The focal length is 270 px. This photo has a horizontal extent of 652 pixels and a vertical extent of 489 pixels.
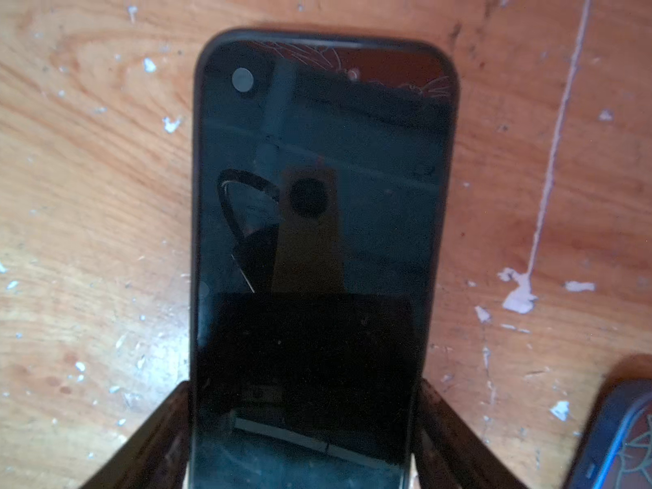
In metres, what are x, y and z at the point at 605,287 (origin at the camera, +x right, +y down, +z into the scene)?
(0.096, 0.014, 0.104)

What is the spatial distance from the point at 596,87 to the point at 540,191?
34 mm

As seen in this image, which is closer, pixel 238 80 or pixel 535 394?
pixel 238 80

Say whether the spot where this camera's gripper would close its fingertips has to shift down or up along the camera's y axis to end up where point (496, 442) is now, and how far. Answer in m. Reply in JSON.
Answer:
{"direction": "down", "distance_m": 0.019}

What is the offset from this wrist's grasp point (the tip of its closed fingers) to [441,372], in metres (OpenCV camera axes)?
(0.049, -0.006, 0.007)

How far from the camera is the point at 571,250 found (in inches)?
3.98

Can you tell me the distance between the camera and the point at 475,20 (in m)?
0.09

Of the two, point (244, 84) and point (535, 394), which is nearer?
point (244, 84)

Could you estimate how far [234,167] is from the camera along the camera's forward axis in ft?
0.27

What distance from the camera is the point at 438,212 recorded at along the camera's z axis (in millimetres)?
92

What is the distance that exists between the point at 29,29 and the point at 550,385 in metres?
0.21

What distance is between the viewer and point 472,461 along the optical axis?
2.64 inches

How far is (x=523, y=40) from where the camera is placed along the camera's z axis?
3.56 inches

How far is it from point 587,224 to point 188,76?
14.0cm

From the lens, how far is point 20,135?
0.264 ft

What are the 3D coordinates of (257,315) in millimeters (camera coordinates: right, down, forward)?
(-23, 22, 88)

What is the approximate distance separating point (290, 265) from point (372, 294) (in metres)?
0.03

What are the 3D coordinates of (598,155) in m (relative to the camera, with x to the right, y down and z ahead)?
(0.089, -0.028, 0.098)

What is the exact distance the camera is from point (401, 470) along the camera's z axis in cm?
9.8

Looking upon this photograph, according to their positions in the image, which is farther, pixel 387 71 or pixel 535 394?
pixel 535 394

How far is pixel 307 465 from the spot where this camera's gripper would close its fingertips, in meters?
0.02

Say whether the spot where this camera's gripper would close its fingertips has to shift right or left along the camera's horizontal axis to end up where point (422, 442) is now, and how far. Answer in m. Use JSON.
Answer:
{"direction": "right", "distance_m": 0.038}

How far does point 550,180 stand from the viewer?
0.319 ft

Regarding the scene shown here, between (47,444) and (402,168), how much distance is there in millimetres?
158

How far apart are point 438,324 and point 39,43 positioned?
0.16 m
